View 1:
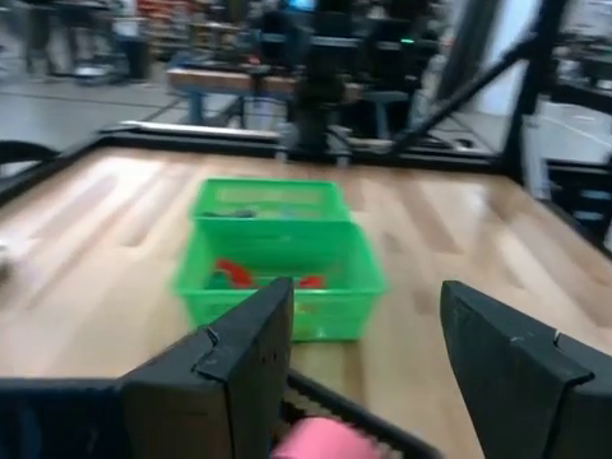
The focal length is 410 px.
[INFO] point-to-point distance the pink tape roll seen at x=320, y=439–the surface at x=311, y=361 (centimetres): 12.1
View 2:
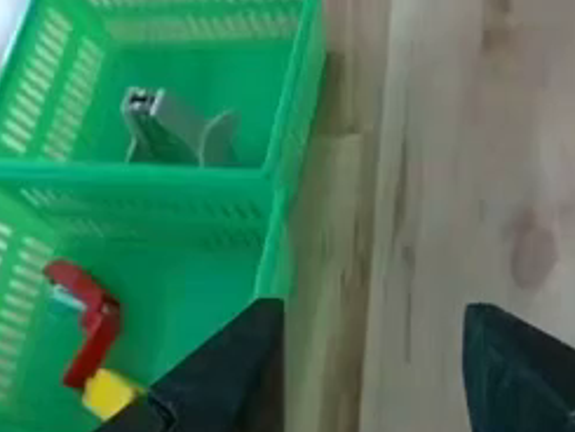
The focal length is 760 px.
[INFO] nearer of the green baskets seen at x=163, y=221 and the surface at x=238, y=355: surface at x=238, y=355
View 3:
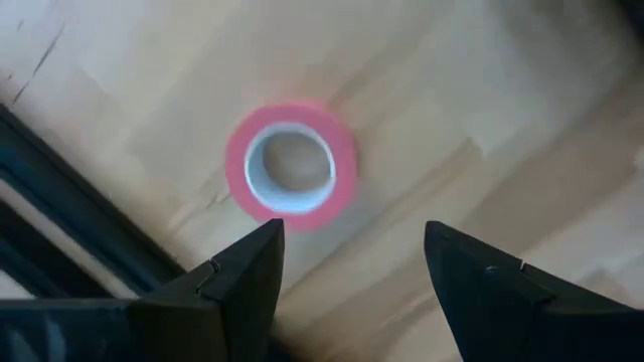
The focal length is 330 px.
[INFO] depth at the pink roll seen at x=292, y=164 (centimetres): 17.6
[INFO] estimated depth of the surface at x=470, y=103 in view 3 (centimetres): 15.6
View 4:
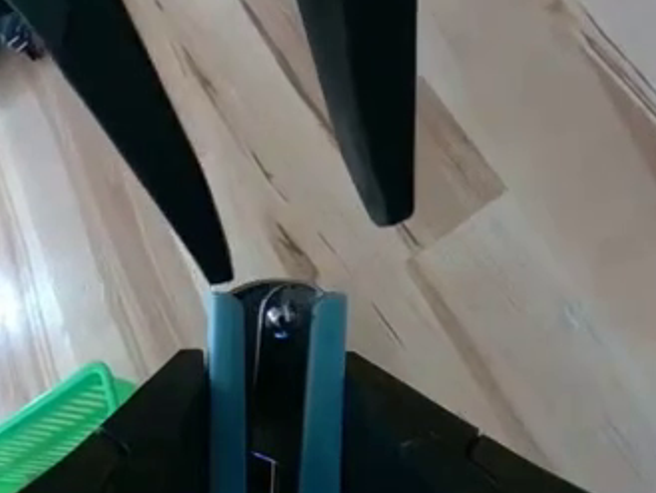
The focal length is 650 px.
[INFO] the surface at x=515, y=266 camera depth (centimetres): 22.9
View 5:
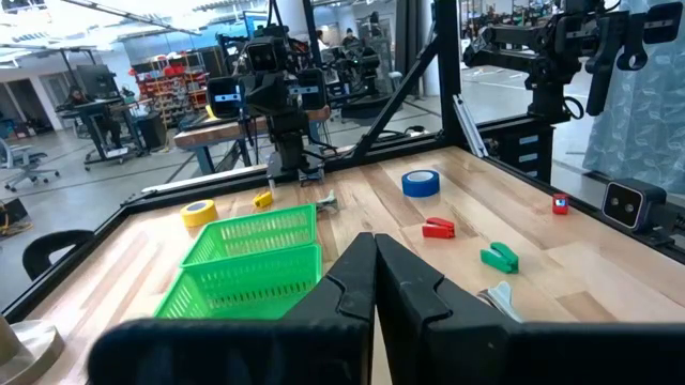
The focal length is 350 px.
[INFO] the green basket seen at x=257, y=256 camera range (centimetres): 37.8
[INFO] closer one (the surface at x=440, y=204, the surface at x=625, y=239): surface at x=625, y=239
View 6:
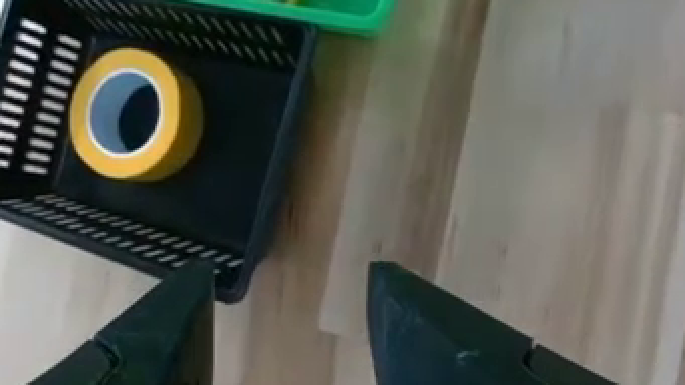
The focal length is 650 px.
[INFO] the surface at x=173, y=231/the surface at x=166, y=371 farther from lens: surface at x=173, y=231
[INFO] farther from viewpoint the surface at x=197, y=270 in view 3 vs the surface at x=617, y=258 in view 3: surface at x=617, y=258 in view 3
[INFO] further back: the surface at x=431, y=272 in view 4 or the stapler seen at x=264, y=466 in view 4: surface at x=431, y=272 in view 4
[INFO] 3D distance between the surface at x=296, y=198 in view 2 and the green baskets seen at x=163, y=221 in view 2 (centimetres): 6.1
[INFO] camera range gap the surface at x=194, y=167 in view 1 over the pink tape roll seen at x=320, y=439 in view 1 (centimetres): 49.2
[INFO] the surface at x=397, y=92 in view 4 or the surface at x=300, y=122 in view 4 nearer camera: surface at x=397, y=92 in view 4
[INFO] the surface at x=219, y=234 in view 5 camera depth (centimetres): 48.4
